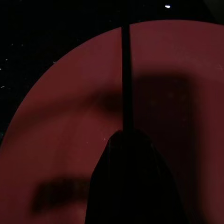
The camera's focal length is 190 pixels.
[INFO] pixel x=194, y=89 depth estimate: 130mm
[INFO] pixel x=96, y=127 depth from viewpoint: 123mm
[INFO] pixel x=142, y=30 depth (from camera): 123mm
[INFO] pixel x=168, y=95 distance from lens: 122mm
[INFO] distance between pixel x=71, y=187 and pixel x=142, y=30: 108mm
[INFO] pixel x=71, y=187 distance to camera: 112mm
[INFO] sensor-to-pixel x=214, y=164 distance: 111mm
